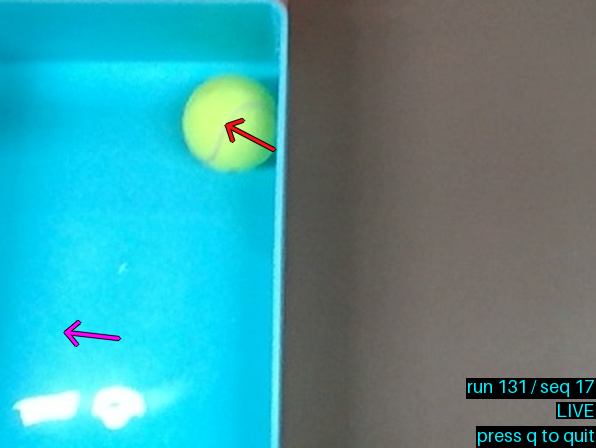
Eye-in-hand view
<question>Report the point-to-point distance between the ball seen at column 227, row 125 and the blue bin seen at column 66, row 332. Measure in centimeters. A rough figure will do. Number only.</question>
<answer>19</answer>
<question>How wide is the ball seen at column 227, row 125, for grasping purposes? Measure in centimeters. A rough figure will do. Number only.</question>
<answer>6</answer>
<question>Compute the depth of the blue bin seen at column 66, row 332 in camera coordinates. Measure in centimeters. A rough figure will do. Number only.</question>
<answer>50</answer>
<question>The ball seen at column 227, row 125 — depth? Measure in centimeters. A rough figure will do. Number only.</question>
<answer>47</answer>
